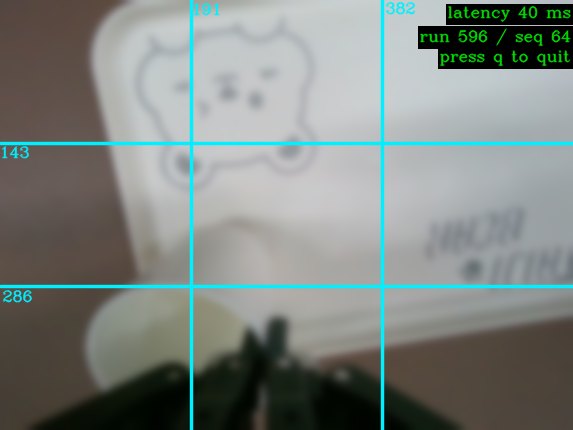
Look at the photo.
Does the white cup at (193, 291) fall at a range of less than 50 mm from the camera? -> Nope
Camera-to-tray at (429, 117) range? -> 212 mm, roughly.
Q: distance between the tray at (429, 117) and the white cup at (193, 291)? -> It comes to 172 mm.
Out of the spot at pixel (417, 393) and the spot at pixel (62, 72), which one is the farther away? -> I'd go with the spot at pixel (417, 393).
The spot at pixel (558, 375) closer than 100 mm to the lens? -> Nope
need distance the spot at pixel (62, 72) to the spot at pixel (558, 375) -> approx 382 mm
